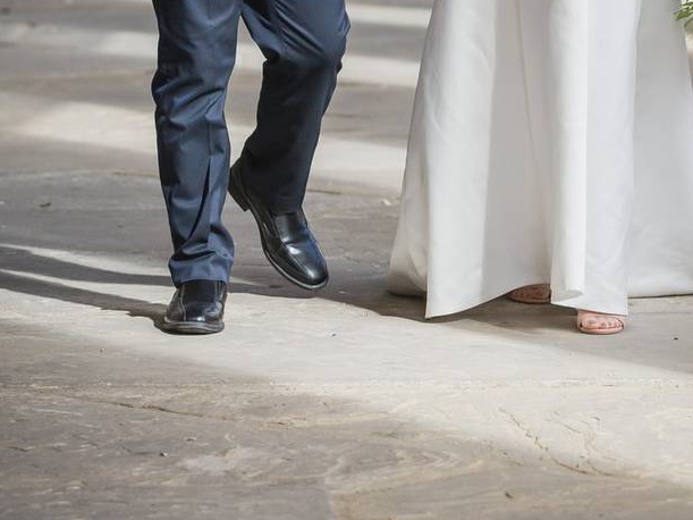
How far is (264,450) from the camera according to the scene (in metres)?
3.20

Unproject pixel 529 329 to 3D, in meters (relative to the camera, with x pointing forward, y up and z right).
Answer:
(4.07, -0.16, 0.43)

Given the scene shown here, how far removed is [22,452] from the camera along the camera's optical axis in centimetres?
319

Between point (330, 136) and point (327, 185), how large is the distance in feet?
3.11

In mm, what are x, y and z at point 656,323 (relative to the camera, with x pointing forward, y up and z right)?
(4110, -151, 740)

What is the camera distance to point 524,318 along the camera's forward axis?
164 inches

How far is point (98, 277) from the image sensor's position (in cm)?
457

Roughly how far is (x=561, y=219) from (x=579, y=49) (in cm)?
39

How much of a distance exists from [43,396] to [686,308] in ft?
5.37

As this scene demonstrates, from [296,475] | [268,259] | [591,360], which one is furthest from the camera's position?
[268,259]

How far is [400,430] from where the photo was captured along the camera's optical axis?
332 centimetres

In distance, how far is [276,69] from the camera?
4.10 m

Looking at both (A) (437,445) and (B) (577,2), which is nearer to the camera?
(A) (437,445)

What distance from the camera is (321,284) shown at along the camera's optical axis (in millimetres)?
4355

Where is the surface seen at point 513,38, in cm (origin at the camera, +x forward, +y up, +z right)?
(407, 52, 39)

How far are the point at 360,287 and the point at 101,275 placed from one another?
2.29ft

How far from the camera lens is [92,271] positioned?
4.63 metres

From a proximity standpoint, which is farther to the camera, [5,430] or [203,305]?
[203,305]

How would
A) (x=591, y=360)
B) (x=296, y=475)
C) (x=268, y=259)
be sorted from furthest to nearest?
1. (x=268, y=259)
2. (x=591, y=360)
3. (x=296, y=475)

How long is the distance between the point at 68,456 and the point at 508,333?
1.25 metres

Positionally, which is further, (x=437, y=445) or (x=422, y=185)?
(x=422, y=185)

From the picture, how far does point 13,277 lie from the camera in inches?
180

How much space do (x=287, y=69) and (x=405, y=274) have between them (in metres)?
0.59
